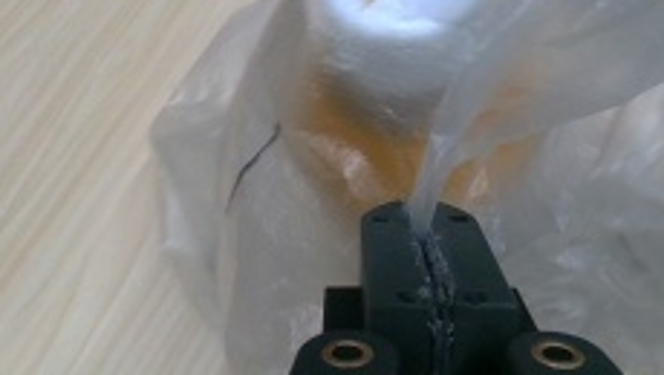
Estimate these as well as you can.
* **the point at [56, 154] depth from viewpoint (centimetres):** 31
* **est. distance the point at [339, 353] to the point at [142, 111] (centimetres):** 27
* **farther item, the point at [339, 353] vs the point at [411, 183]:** point at [411, 183]
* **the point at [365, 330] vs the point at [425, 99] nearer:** point at [365, 330]
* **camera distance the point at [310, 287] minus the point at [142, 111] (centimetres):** -15
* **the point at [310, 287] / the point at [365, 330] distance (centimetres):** 8
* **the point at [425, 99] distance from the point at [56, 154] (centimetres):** 25
